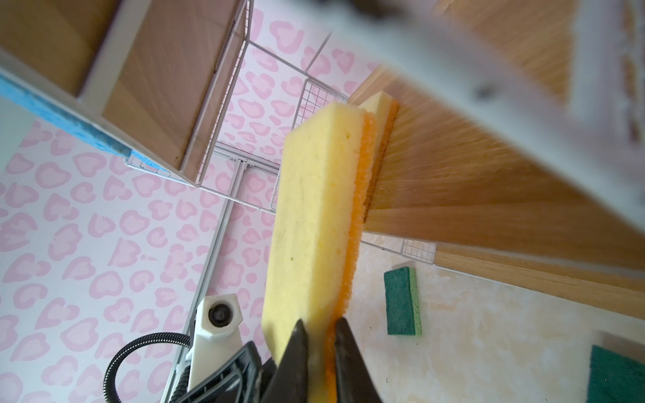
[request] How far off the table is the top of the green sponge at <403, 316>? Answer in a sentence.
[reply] Measured up from the table, the highest point of the green sponge at <403, 316> is at 2.2 centimetres.
